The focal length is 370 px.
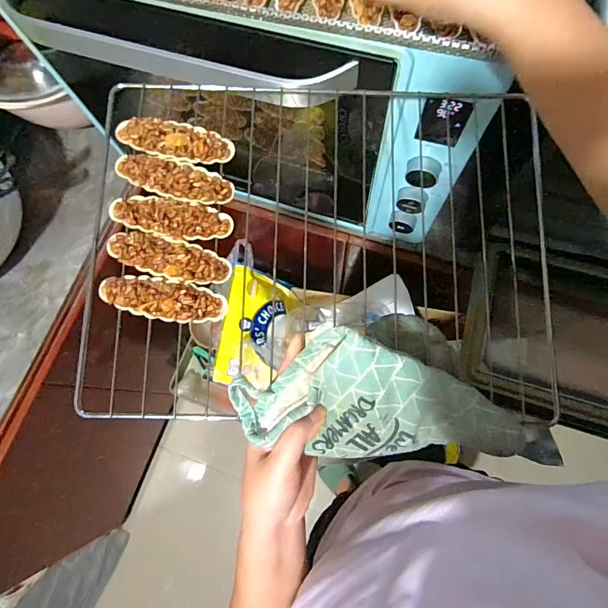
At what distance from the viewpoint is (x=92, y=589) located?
4.579ft

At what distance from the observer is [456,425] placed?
282mm

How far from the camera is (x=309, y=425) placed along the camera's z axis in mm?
290

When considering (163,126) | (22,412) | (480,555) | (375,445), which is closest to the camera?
(480,555)

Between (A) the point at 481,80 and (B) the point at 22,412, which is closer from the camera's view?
(A) the point at 481,80

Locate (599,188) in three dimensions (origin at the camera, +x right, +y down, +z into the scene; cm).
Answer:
(22.4, -8.8, 28.1)

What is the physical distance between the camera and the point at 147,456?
1412 millimetres

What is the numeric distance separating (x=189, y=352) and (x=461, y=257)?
0.82 metres

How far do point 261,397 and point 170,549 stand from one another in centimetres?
158.9

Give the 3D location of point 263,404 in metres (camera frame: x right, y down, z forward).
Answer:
(-0.032, 0.080, 0.297)

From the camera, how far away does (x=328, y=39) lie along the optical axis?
357mm

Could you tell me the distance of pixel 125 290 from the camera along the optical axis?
305 mm

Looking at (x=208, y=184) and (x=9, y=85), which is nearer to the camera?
(x=208, y=184)

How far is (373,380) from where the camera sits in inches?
10.78

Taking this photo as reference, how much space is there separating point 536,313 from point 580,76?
53.3 centimetres

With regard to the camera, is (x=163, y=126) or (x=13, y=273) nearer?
(x=163, y=126)

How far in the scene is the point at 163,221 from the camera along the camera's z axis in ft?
1.02

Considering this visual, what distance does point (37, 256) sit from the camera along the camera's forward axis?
30.88 inches

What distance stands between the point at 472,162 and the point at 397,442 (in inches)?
20.19

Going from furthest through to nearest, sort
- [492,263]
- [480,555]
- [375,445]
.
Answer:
[492,263] → [375,445] → [480,555]

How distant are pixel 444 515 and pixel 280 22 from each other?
0.44m

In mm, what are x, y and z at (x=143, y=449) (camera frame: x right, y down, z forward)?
(-596, 541, 1397)

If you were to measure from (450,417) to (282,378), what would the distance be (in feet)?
0.43
